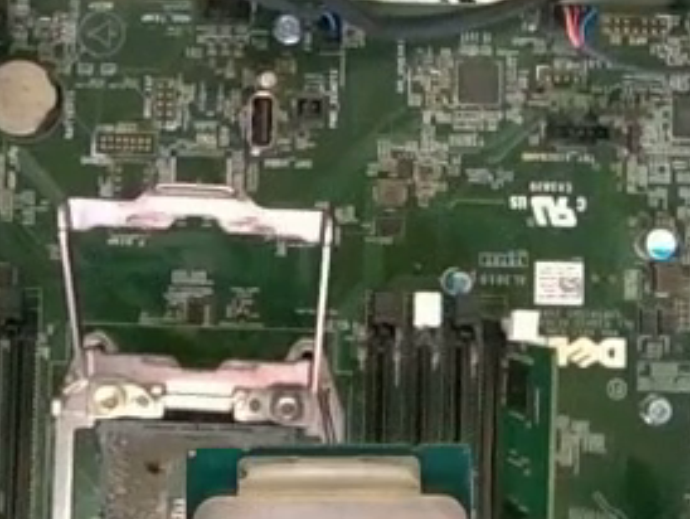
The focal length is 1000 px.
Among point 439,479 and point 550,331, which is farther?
point 550,331

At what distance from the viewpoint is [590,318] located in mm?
272

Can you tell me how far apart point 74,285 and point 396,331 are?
8.4 cm

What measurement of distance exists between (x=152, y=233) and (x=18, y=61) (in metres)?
0.06

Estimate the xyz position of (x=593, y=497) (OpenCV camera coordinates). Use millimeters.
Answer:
(65, 62, 273)

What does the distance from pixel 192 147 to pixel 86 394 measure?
70 millimetres

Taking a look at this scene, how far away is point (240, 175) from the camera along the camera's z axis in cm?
26.6

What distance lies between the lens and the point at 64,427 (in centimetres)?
26.1

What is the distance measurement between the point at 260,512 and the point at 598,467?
14.1cm

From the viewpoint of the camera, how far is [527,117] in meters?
0.27

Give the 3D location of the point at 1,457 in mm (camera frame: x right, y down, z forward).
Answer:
(-91, 52, 262)

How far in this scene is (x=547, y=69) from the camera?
0.27 meters

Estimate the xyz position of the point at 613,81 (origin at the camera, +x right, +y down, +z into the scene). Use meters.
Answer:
(0.072, -0.048, 0.272)

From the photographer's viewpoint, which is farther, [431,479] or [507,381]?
[507,381]

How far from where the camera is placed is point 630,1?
0.929ft

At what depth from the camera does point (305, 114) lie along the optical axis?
10.46 inches

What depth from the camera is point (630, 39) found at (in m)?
0.27

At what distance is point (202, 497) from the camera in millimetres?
159

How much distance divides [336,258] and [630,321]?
0.08 m

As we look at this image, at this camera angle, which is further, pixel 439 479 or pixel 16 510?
pixel 16 510

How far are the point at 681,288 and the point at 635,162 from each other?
35mm
